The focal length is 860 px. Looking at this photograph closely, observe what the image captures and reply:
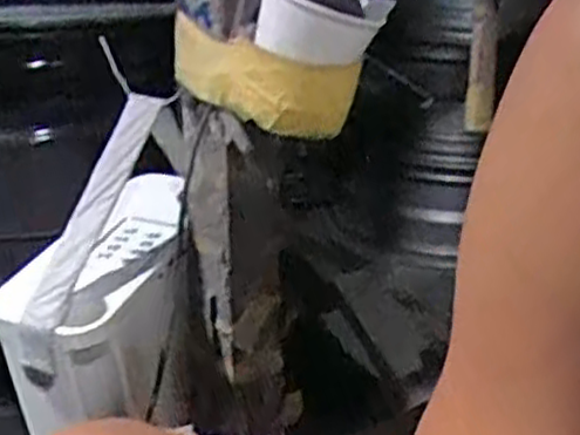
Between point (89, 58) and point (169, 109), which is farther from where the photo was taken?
point (89, 58)

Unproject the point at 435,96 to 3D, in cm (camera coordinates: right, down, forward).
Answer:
(19.1, -15.8, 111.5)

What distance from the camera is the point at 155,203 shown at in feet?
2.320

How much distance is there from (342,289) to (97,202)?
0.695m

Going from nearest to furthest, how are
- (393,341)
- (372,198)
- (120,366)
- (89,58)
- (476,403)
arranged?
(476,403)
(120,366)
(89,58)
(372,198)
(393,341)

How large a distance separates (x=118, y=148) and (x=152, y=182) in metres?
0.074

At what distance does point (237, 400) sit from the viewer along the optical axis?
68.0 cm

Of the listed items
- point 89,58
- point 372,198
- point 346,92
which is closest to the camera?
point 346,92

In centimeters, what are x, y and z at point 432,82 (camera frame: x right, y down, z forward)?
(18.4, -17.4, 109.5)

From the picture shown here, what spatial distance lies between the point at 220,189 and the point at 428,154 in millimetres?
613

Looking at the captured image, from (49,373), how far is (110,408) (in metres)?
0.077

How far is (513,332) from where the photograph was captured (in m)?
0.253

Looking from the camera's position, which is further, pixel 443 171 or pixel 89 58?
pixel 443 171

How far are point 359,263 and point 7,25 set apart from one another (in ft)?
2.120

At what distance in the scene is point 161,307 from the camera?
2.083 ft

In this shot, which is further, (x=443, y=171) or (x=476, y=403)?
(x=443, y=171)

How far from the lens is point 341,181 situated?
108.1 cm

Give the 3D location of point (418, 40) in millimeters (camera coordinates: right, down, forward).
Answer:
(157, -215, 1032)

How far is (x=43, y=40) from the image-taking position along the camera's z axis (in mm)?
742

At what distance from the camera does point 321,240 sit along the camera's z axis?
3.712 feet

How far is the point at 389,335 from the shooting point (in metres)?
1.296

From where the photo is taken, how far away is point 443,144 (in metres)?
1.190

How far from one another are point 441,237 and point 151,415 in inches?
29.10
